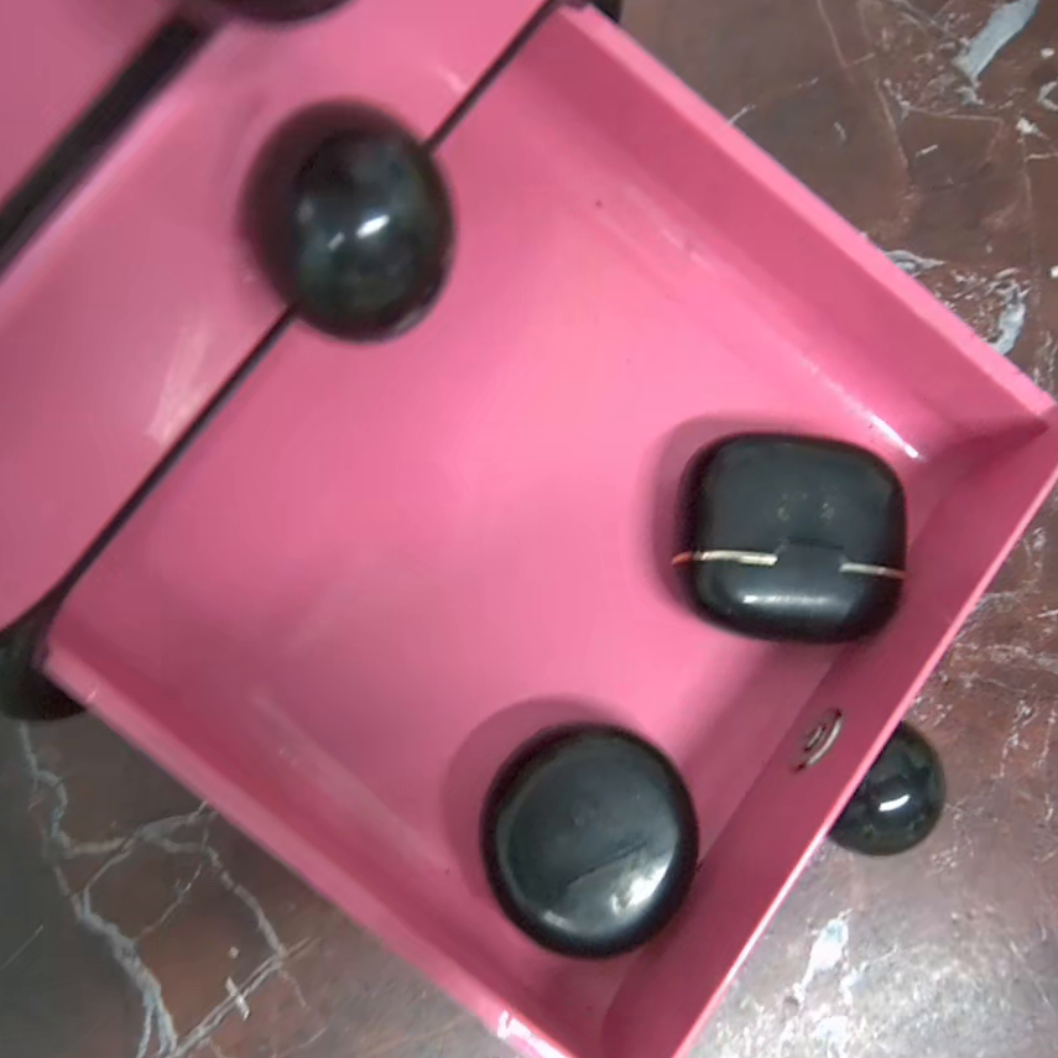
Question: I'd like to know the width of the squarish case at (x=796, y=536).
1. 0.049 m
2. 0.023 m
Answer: 1

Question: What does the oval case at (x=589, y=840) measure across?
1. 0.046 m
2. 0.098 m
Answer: 1

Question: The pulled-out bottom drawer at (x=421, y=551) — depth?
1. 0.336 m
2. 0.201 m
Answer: 2

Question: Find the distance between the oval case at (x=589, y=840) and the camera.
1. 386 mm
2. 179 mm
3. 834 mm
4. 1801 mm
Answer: 2

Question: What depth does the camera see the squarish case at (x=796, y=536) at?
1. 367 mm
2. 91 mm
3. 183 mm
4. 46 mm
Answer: 3

